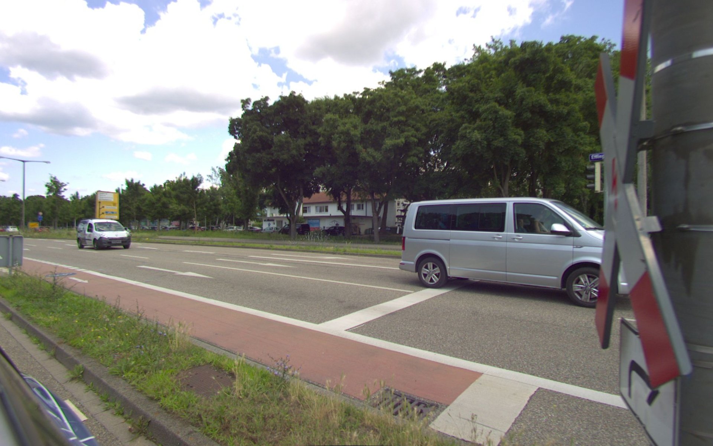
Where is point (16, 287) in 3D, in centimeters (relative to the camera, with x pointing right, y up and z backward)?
(-667, -127, -737)

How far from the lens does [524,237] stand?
6.95 meters

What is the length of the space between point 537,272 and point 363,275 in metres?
4.58

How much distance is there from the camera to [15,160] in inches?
1934

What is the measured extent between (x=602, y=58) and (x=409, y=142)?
2449 centimetres

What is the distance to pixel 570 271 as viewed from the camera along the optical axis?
648 cm

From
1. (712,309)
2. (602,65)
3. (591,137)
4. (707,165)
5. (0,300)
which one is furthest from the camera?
(591,137)

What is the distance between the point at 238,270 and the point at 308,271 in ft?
7.44

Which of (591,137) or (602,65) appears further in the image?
(591,137)

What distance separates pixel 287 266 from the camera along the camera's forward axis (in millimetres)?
12528

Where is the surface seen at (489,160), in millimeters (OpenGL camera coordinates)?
(7716, 3346, -20699)

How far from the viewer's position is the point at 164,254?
713 inches

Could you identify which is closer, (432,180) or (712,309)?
(712,309)

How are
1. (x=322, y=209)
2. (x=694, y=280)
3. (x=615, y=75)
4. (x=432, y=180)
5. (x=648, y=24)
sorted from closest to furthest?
(x=648, y=24) < (x=615, y=75) < (x=694, y=280) < (x=432, y=180) < (x=322, y=209)

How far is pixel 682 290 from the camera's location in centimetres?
774

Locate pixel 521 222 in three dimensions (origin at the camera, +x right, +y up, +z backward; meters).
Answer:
(3.25, -0.01, -7.03)

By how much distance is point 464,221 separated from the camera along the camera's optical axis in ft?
25.5

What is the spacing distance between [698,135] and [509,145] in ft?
27.6

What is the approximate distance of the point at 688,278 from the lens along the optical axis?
30.7ft

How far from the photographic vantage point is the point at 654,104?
1.37 m

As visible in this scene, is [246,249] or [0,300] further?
[246,249]

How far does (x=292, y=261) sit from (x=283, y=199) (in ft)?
79.5

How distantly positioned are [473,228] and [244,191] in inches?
1861
